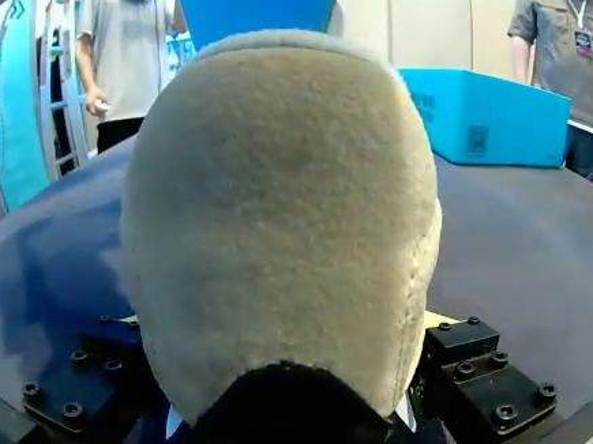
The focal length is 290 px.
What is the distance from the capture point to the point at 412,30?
174.1 cm

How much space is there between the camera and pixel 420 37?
5.796 ft

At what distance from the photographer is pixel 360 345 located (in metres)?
0.053

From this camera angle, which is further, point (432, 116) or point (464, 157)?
point (432, 116)

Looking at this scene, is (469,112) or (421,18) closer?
(469,112)

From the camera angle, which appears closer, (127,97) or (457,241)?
(457,241)

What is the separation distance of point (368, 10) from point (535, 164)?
191.7 centimetres

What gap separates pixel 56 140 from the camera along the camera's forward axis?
59.86 inches

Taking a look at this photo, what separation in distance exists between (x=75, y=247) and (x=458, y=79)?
0.496m

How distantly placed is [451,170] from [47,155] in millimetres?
1796

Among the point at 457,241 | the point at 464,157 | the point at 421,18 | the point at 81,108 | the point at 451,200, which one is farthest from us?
the point at 421,18

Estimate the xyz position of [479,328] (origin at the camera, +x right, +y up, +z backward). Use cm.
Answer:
(5.6, -3.4, -7.1)

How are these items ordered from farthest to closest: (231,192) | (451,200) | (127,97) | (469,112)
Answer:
(127,97)
(469,112)
(451,200)
(231,192)

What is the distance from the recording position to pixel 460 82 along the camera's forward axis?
322 millimetres

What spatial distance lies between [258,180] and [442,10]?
2.656m

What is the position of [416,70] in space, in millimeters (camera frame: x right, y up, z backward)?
(222, 273, -439)

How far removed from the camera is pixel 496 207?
24.8 centimetres

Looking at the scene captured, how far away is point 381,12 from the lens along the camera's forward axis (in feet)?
5.446

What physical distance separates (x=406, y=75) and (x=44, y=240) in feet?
2.059

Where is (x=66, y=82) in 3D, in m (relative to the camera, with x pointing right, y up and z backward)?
(-1.173, 0.684, -0.973)

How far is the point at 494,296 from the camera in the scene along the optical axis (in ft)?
0.474

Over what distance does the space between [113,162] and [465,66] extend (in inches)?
102.55

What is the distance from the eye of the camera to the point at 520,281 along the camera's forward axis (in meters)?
0.151
